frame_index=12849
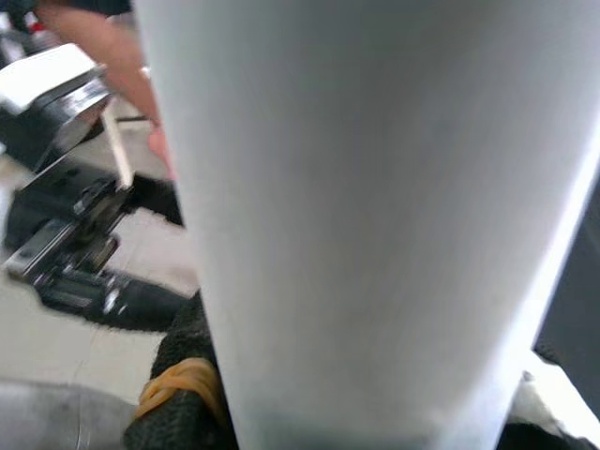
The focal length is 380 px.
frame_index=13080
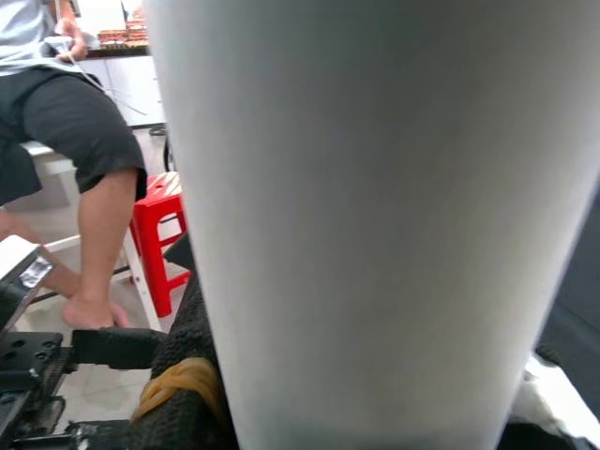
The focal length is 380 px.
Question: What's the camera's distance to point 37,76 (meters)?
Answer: Maybe 0.845 m.

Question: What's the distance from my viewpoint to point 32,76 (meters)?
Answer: Depth: 0.842 m.

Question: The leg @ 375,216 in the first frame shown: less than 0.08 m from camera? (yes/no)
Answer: yes

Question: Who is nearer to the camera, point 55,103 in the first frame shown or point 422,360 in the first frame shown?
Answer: That's point 422,360 in the first frame shown.

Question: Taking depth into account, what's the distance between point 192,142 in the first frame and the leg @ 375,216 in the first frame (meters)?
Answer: Close to 0.025 m.

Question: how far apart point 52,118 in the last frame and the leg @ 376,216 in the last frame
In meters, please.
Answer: Close to 0.993 m.

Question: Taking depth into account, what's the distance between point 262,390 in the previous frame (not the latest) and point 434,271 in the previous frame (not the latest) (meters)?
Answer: 0.034 m or so.

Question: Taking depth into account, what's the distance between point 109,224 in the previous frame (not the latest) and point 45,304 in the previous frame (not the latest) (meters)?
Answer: Around 0.048 m, point to point.

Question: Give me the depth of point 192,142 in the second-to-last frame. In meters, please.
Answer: The camera is 0.049 m from point 192,142 in the second-to-last frame.

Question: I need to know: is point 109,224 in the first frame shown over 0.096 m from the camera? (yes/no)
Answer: yes

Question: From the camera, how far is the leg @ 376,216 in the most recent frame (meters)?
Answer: It's 0.046 m away.

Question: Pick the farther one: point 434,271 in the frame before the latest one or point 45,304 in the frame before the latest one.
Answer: The more distant is point 45,304 in the frame before the latest one.

